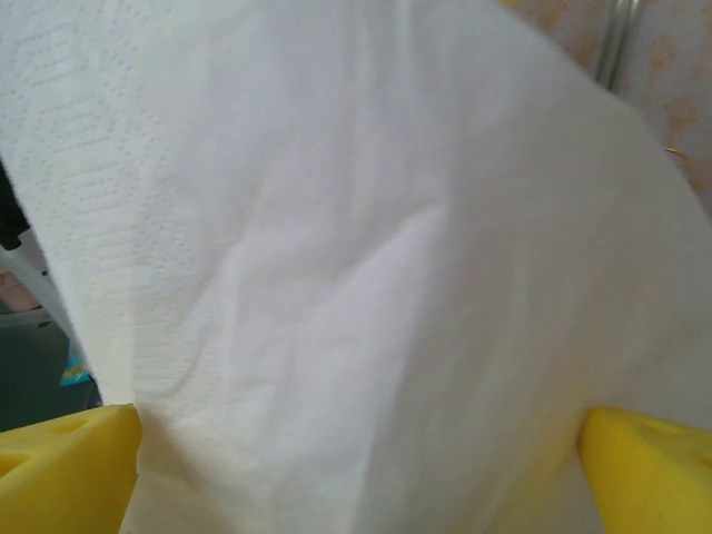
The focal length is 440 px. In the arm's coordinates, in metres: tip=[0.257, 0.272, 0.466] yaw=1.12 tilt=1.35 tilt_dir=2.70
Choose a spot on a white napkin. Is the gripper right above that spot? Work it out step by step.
White napkin: pixel (362, 244)
Where the gripper would land: (362, 426)
Error right in the picture ≈ 0.002 m
Error up in the picture ≈ 0.014 m
Picture right, in the arm's axes = (cos(yaw), sin(yaw)) = (cos(1.12), sin(1.12)) = (0.436, 0.900)
Picture up, in the arm's axes = (-sin(yaw), cos(yaw)) = (-0.900, 0.436)
Move = error right × picture right + error up × picture up = 0.002 × (0.436, 0.900) + 0.014 × (-0.900, 0.436) = (-0.012, 0.008) m
Goal = tip + move = (0.257, 0.272) + (-0.012, 0.008) = (0.245, 0.280) m
Distance to move = √((-0.012)² + 0.008²) = 0.014 m
Lined up (within 0.02 m)? 0.014 < 0.02, so yes
